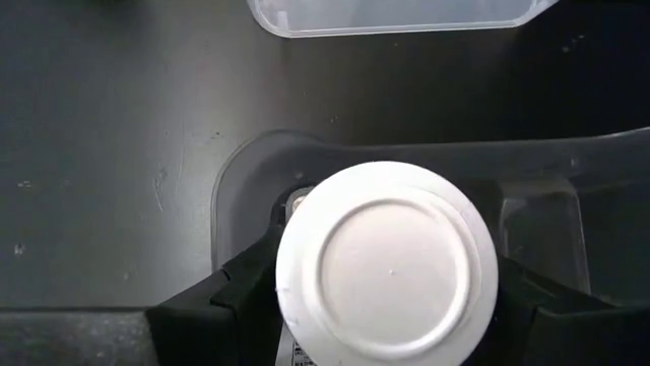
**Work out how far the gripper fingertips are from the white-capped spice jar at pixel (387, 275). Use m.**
about 0.044 m

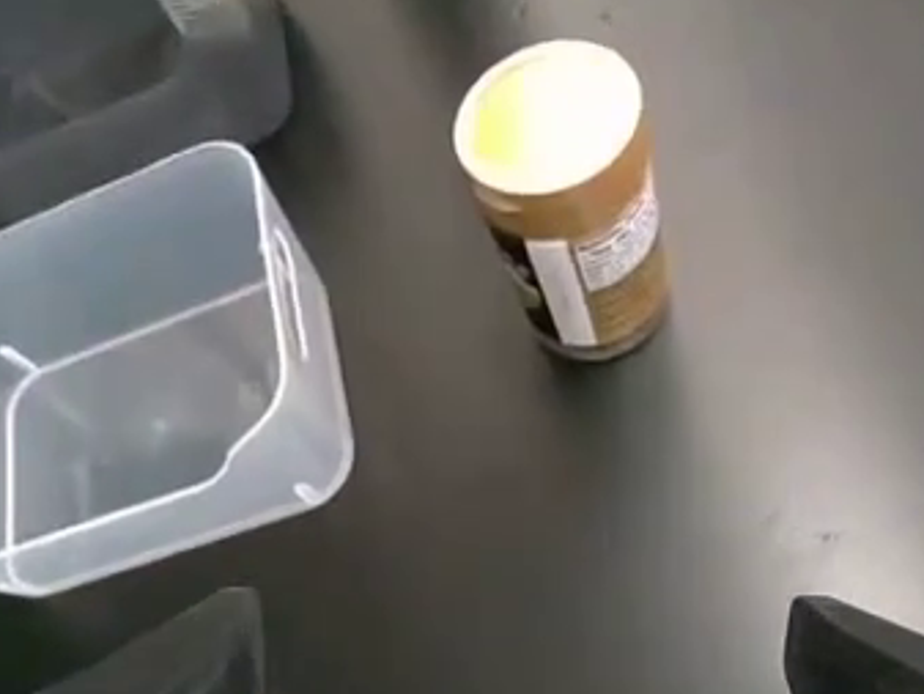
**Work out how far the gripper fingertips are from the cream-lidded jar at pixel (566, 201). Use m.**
about 0.194 m

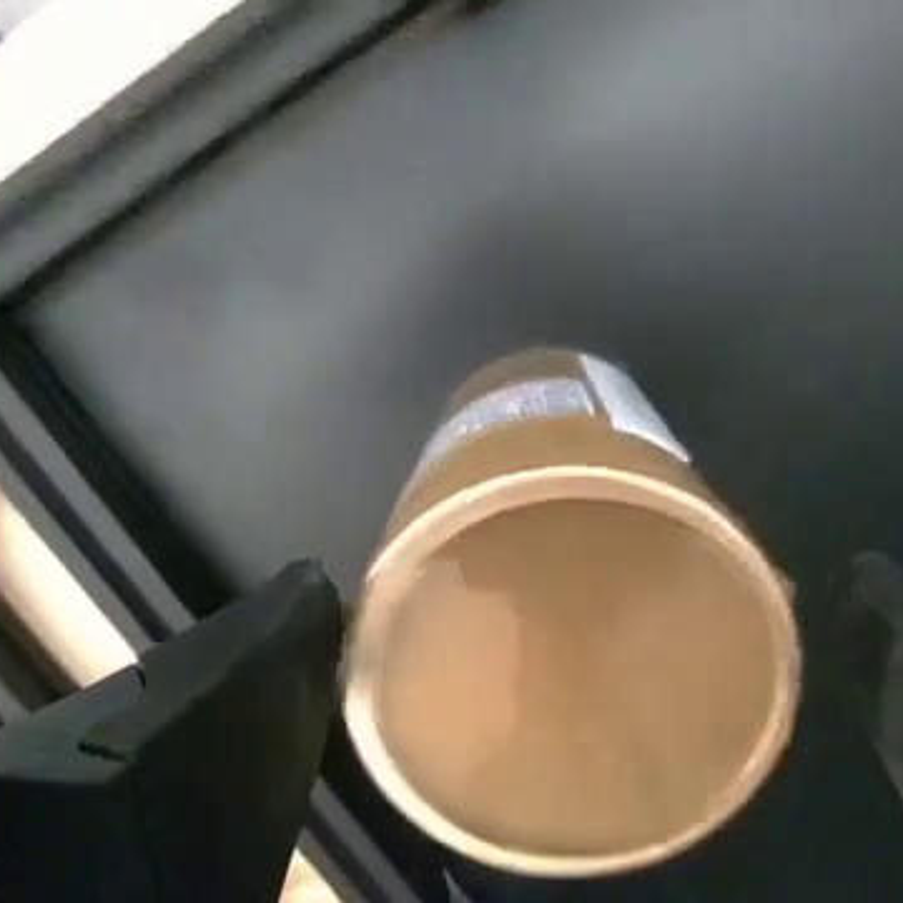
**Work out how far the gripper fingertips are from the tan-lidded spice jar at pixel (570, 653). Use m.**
about 0.008 m

